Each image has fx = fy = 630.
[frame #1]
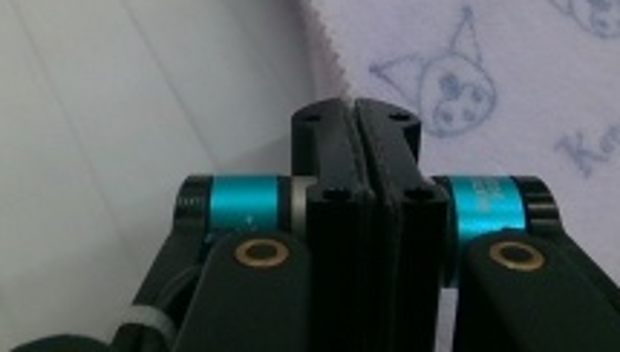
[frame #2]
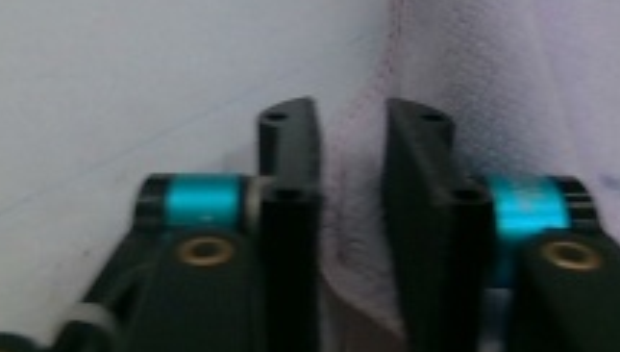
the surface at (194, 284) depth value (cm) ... 7
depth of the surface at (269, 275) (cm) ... 8
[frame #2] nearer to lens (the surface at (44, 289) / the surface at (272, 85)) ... surface at (44, 289)
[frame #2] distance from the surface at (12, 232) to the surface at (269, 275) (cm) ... 6
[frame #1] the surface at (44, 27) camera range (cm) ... 12
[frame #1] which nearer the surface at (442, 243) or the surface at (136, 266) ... surface at (442, 243)
